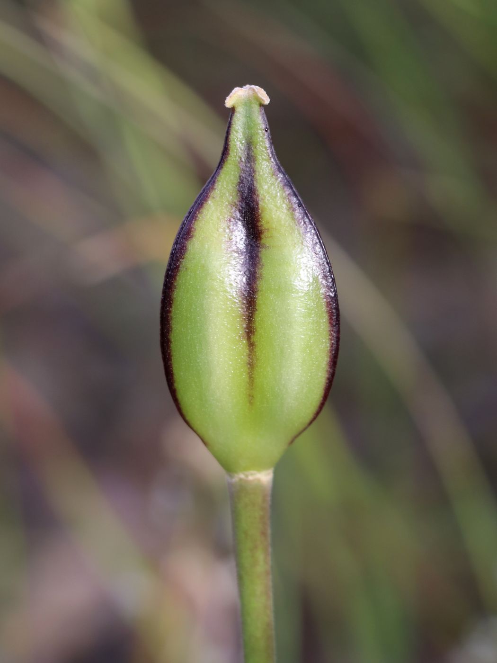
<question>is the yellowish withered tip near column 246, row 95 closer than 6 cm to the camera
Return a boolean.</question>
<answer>false</answer>
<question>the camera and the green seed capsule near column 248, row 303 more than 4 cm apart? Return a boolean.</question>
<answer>true</answer>
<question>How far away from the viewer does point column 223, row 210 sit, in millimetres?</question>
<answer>80</answer>
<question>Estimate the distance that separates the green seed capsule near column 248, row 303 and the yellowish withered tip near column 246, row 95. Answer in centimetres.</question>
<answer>1.4</answer>
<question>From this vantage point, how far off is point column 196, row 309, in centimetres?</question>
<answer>8.1</answer>
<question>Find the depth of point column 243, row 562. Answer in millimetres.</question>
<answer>85</answer>
